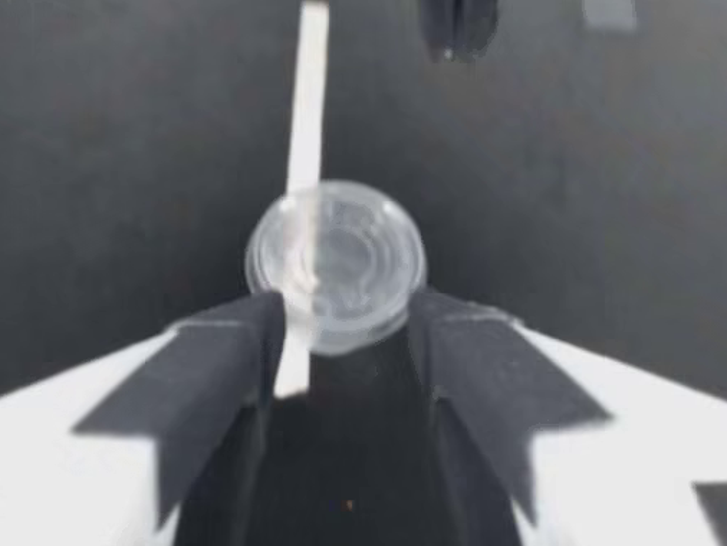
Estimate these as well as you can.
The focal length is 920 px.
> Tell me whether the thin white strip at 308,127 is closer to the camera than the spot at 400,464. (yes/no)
No.
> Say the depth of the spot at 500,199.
Estimated at 28.3 centimetres.
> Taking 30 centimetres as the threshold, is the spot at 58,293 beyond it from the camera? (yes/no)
No.
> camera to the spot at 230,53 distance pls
30.2 centimetres or so.
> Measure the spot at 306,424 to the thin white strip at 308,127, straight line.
~9.9 centimetres
